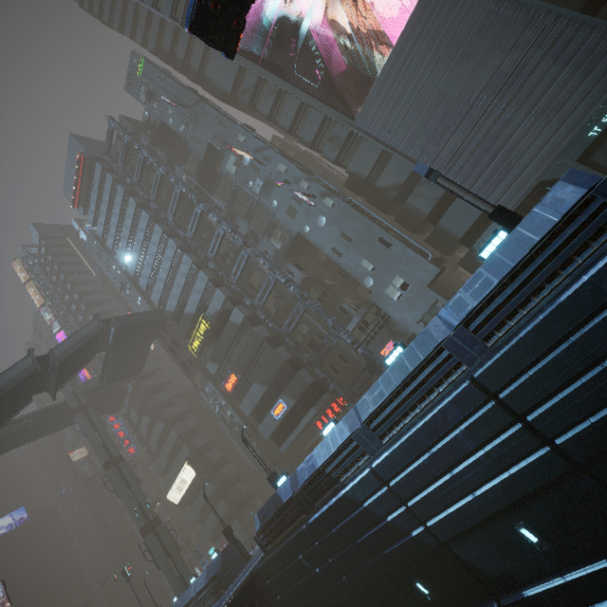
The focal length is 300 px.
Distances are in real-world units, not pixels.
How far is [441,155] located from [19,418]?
5338cm

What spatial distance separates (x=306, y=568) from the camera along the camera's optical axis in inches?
636

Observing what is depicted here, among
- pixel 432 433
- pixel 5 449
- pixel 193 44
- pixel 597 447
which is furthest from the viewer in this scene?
pixel 5 449

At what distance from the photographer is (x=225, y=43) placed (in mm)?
10312

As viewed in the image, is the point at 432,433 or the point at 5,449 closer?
the point at 432,433

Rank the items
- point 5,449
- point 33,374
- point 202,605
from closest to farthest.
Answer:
1. point 202,605
2. point 33,374
3. point 5,449

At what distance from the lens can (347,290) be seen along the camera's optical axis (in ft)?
101

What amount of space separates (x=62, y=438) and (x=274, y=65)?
302 ft

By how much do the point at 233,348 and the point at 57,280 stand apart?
51478 mm

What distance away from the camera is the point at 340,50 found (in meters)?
40.1

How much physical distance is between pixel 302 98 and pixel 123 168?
91.5 feet

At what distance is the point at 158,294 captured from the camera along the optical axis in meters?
37.1

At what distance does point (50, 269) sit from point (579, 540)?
7993 centimetres

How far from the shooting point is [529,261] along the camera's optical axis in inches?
368

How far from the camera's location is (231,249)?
33156mm

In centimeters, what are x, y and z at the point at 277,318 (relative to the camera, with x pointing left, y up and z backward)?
(267, -151, -3109)

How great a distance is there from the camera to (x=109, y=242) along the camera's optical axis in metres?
41.7

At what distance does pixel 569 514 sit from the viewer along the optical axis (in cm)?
948

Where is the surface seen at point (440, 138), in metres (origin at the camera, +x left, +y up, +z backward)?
(-8.70, 10.45, -19.27)

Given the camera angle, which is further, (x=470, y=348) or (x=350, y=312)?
(x=350, y=312)

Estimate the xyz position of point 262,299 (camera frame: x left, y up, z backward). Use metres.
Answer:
(4.33, 0.45, -31.84)

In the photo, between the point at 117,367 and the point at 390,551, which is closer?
the point at 390,551

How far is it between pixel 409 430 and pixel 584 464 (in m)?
5.17
